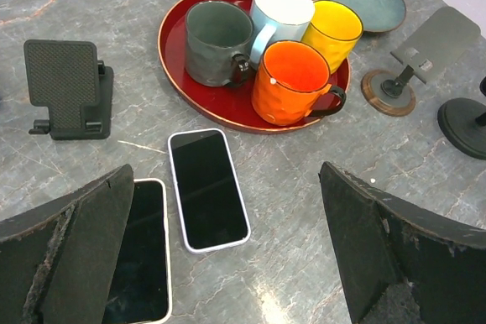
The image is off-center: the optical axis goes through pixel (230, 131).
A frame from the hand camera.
[request] Give the 3D coordinates of the orange cup relative to the camera origin, in mm, with the axis convention x right, y down, z forward.
[reply] [91, -85, 469]
